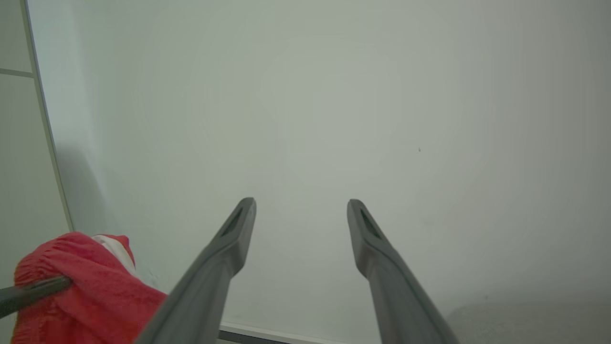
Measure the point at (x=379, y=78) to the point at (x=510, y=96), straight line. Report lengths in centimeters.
About 24.6cm, straight-line.
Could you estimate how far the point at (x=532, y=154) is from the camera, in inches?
Close to 16.9in.
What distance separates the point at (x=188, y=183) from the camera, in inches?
Roughly 26.7in from the viewpoint.
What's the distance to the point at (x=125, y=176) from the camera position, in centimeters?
Around 74.7cm.
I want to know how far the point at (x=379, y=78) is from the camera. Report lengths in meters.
I'd estimate 0.480m.
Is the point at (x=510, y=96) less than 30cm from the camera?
No.
